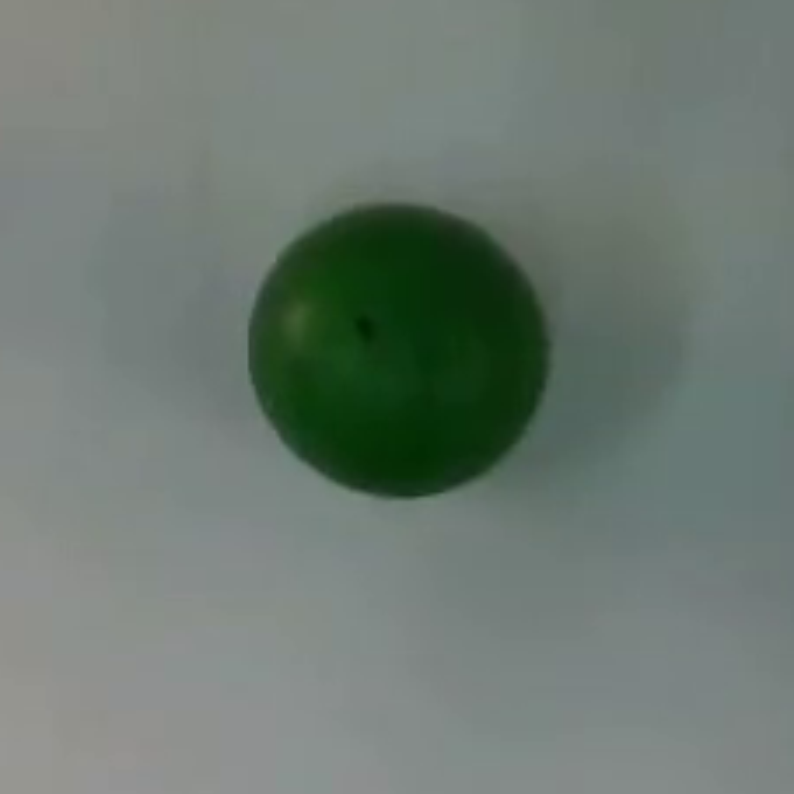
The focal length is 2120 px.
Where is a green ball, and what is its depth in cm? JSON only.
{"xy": [397, 351], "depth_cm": 30.7}
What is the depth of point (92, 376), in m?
0.346
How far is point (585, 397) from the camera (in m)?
0.344
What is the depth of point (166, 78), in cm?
35.4
